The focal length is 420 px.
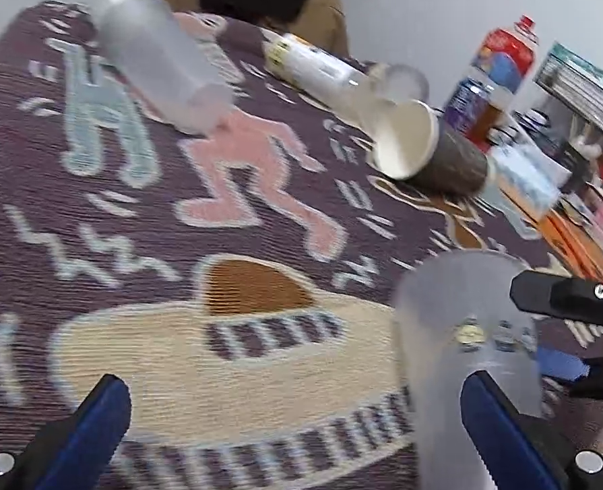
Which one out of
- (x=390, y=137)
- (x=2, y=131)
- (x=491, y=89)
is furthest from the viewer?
(x=491, y=89)

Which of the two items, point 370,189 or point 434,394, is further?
point 370,189

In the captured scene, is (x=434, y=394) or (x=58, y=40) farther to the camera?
(x=58, y=40)

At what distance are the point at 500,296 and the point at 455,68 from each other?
4.395 ft

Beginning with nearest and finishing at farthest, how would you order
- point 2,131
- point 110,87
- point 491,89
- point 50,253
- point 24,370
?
point 24,370 → point 50,253 → point 2,131 → point 110,87 → point 491,89

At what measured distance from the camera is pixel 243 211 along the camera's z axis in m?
0.29

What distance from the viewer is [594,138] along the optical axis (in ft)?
2.53

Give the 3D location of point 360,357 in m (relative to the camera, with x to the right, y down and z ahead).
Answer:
(0.034, 0.065, 0.232)

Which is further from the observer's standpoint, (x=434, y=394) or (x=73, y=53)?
(x=73, y=53)

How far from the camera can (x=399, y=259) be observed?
12.92 inches

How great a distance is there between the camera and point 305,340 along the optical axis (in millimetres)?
225

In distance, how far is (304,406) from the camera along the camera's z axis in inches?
7.62

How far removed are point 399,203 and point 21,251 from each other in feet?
1.09

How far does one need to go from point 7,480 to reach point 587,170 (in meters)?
1.08

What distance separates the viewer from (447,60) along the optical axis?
131.6cm

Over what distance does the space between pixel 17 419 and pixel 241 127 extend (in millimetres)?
325

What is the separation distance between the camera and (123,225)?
0.756 ft

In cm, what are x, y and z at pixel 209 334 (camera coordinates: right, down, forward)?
(-4.6, 4.5, 20.1)

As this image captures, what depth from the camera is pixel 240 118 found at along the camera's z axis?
0.40 meters

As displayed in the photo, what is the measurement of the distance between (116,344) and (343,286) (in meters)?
0.15

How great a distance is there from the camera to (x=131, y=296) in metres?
0.20

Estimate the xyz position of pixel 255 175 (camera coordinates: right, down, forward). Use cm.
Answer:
(-3.7, -5.6, 33.0)

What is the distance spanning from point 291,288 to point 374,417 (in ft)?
0.30
